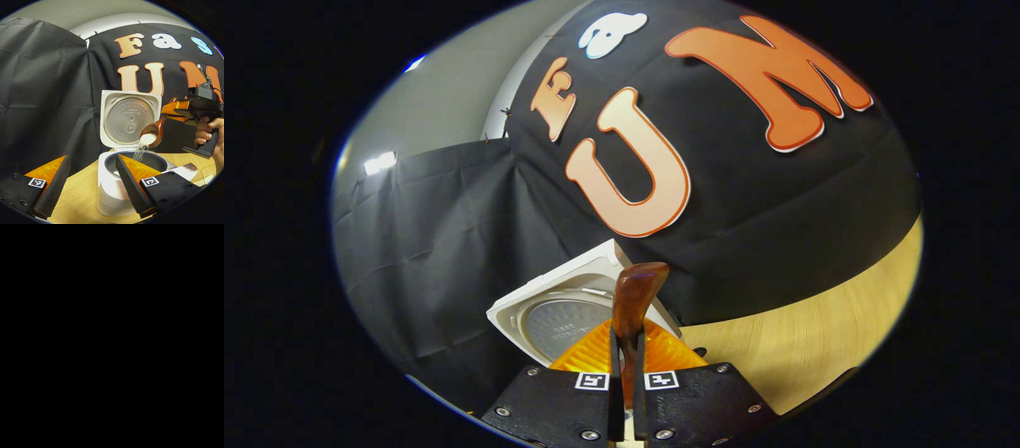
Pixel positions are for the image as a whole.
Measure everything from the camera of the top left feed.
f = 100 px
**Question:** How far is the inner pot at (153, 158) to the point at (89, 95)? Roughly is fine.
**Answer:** 0.72 m.

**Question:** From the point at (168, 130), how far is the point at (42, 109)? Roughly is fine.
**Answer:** 0.80 m.

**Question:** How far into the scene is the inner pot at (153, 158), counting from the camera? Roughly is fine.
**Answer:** 0.31 m.

